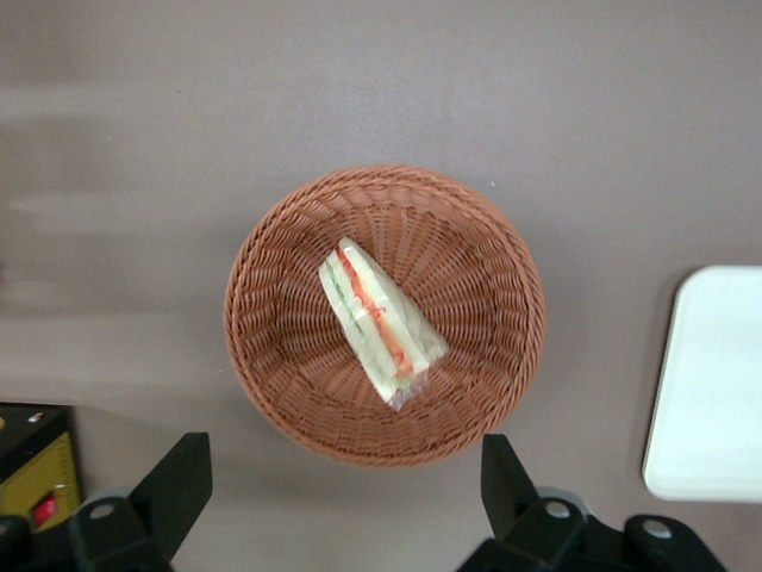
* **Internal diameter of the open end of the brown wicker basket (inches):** 10.8 in
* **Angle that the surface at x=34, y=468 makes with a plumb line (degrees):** 1 deg
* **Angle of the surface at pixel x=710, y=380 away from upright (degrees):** 90 deg
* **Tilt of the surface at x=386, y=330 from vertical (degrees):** 49 deg
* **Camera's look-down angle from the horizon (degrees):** 75 deg
